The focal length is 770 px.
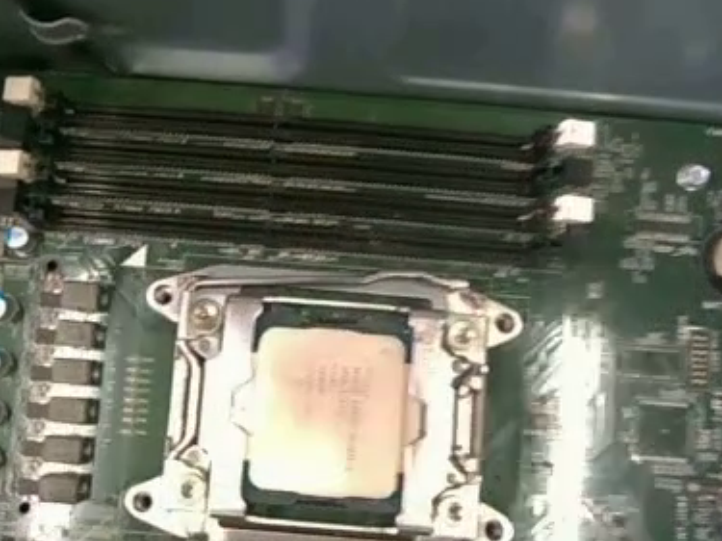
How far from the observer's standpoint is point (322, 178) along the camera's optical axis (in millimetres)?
219

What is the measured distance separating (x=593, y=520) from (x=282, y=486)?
0.09m

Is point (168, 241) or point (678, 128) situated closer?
point (168, 241)

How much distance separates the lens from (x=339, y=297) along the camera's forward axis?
0.21m

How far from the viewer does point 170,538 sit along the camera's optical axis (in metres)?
0.20

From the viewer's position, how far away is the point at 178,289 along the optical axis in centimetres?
21.0

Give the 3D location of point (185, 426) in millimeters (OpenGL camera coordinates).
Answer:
(-47, -42, -200)

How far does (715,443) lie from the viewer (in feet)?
0.72

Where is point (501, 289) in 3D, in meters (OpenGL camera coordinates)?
(0.039, -0.006, -0.221)

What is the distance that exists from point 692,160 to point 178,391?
16.2cm

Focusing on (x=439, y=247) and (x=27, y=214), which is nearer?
(x=27, y=214)

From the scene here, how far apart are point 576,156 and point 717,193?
0.05 metres

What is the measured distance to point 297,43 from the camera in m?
0.20

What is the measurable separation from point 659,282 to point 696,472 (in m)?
0.05

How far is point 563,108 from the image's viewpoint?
23.2 cm

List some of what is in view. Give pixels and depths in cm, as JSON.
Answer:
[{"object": "cpu", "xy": [328, 414], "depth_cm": 20.1}, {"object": "motherboard", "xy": [632, 403], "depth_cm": 21.9}]

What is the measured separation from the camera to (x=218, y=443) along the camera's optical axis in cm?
19.8

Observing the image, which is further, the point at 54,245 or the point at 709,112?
the point at 709,112
